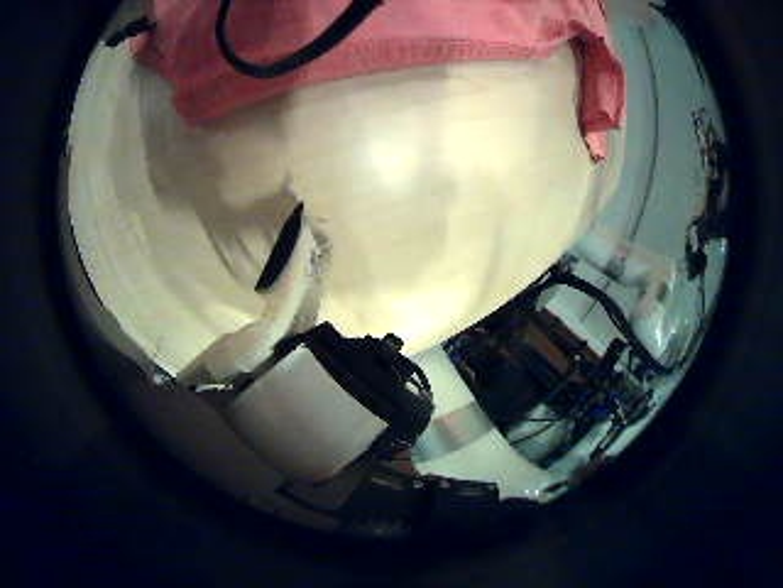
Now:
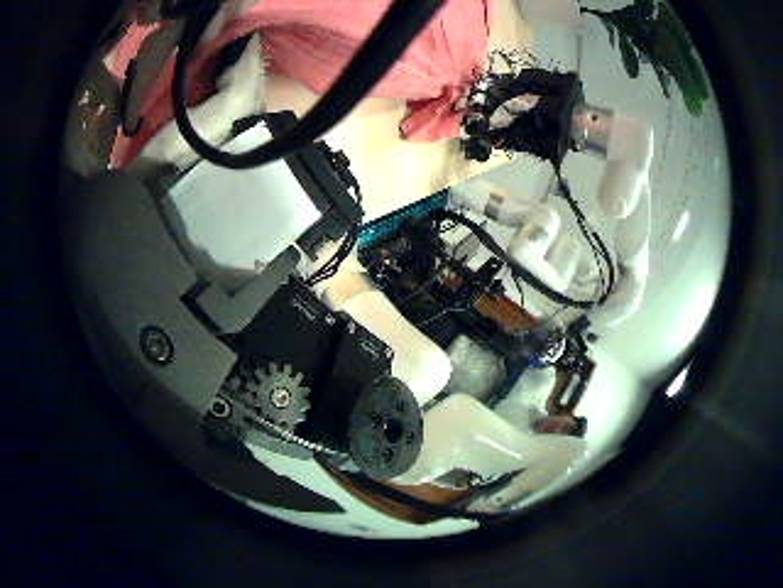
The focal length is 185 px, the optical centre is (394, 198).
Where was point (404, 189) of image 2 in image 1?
[536, 267]
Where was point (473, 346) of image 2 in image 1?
[550, 416]
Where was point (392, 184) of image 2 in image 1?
[525, 266]
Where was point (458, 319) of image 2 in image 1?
[540, 386]
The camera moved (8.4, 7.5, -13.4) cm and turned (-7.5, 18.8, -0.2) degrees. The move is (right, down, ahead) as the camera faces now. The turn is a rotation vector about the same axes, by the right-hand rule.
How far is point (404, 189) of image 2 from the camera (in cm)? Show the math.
Match in image 1: (536, 267)
Lens distortion: too large to triangulate
Depth by eye ≈ 37.7 cm
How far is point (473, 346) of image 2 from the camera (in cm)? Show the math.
Match in image 1: (550, 416)
Lens distortion: too large to triangulate
Depth by eye ≈ 54.0 cm
